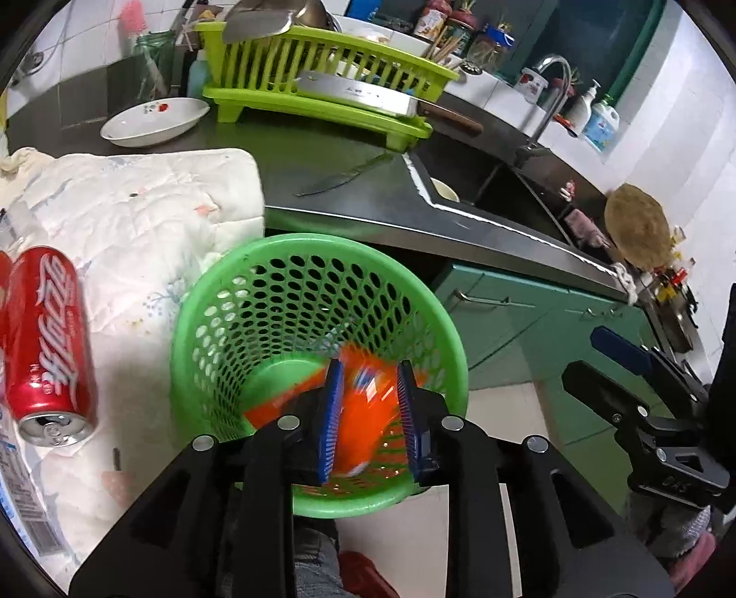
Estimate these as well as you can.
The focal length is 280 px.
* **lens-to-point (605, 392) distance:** 9 centimeters
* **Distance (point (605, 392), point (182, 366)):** 27 centimeters
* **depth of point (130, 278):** 16 centimeters
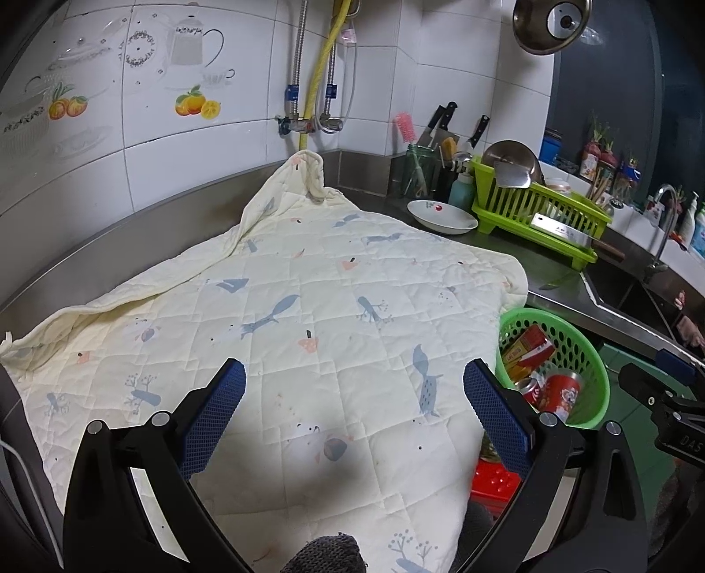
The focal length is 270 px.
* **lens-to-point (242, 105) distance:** 42 centimeters
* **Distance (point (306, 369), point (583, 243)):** 70 centimeters
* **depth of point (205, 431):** 7 centimeters
